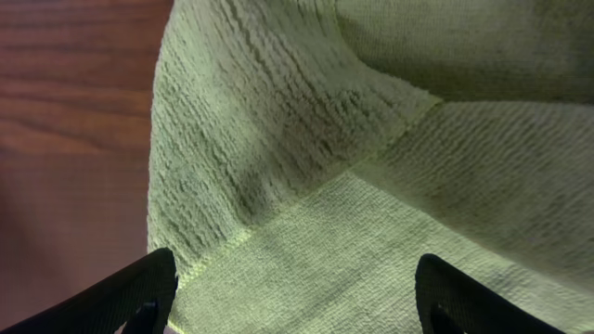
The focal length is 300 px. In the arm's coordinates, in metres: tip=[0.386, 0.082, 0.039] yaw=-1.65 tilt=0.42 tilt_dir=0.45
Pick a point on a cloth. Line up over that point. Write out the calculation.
Cloth: pixel (458, 151)
Going straight down, the gripper lands at: (314, 237)
Error right in the picture ~ 0.051 m
Error up in the picture ~ 0.039 m
Picture right, in the arm's axes = (cos(yaw), sin(yaw)) = (cos(-1.65), sin(-1.65)) = (-0.079, -0.997)
Picture up, in the arm's axes = (-sin(yaw), cos(yaw)) = (0.997, -0.079)
Move = error right * picture right + error up * picture up = 0.051 * (-0.079, -0.997) + 0.039 * (0.997, -0.079) = (0.035, -0.054) m
Goal = tip + move = (0.386, 0.082) + (0.035, -0.054) = (0.421, 0.028) m
Distance to move = sqrt(0.035**2 + (-0.054)**2) = 0.064 m
Lined up before the move (within 0.02 m)? 0.064 >= 0.02, so no
